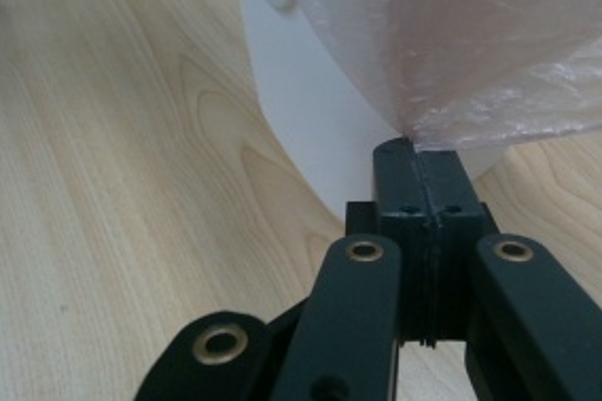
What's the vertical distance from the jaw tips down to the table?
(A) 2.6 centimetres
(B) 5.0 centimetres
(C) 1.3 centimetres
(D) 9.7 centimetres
D
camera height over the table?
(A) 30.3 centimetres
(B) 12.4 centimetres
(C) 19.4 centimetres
C
